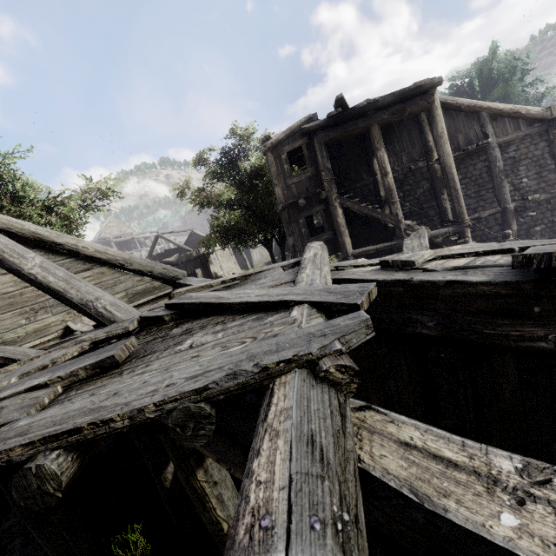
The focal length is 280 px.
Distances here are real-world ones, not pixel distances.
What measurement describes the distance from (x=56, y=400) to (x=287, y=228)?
11153mm

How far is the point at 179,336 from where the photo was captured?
8.39 feet

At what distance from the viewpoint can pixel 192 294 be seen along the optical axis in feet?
12.0

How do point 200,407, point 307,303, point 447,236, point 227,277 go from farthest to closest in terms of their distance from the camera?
point 447,236 > point 227,277 > point 307,303 > point 200,407

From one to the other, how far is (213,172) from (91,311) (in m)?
18.0

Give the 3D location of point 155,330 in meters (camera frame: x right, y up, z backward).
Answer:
(-1.35, -0.58, -3.08)

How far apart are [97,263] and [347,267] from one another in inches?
224

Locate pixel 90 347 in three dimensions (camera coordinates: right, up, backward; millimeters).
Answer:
(-2214, -817, -3287)

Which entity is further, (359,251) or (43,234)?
(359,251)

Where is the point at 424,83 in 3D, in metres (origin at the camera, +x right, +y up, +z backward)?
(5.09, 6.75, -9.66)

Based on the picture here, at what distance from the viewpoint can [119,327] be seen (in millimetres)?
3344

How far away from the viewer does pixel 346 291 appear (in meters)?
2.24

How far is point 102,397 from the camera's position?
5.45 feet

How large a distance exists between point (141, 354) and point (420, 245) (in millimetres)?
5464

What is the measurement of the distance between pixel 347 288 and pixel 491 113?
48.7 feet

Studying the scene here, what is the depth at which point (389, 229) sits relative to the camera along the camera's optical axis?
44.7ft

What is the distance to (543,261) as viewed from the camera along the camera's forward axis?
7.46 ft

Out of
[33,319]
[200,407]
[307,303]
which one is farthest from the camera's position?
[33,319]

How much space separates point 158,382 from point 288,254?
37.5 metres

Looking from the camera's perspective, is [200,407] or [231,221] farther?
[231,221]

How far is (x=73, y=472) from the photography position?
4.60 feet

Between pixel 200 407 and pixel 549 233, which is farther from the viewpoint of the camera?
pixel 549 233

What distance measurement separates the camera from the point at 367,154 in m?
13.1
